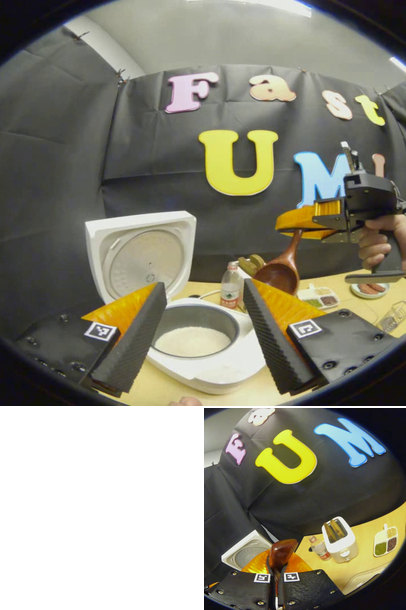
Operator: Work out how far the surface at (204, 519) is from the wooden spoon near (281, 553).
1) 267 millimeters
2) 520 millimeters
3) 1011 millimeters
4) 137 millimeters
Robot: 3)
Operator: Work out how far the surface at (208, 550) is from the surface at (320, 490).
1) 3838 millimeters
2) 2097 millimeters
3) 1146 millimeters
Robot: 3)
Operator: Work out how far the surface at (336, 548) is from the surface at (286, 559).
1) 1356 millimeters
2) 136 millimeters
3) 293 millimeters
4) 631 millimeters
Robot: 3)
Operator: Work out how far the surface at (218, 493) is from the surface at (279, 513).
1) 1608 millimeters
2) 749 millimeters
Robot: 2)
